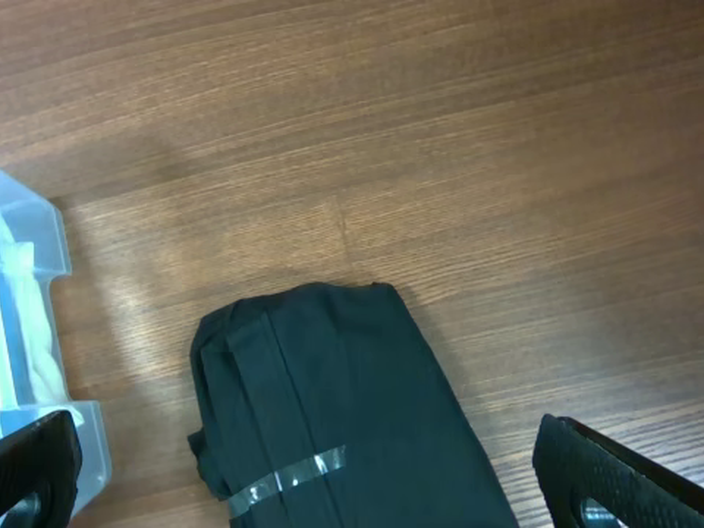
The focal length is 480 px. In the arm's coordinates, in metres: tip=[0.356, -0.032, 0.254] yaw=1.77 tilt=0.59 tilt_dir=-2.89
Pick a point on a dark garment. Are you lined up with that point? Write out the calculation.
Dark garment: at (317, 373)
Going straight down, the gripper lands at: (331, 368)
Gap right in the image ≈ -0.010 m
Gap up in the image ≈ -0.003 m
Image right, in the arm's axes = (cos(yaw), sin(yaw)) = (cos(1.77), sin(1.77)) = (-0.198, 0.980)
Image up, in the arm's axes = (-sin(yaw), cos(yaw)) = (-0.980, -0.198)
Move = gap right * image right + gap up * image up = -0.010 * (-0.198, 0.980) + (-0.003) * (-0.980, -0.198) = (0.005, -0.009) m
Target = tip + move = (0.356, -0.032) + (0.005, -0.009) = (0.361, -0.041) m
Length of the move = sqrt(0.005^2 + (-0.009)^2) = 0.010 m
Lined up (within 0.02 m)? 0.010 < 0.02, so yes
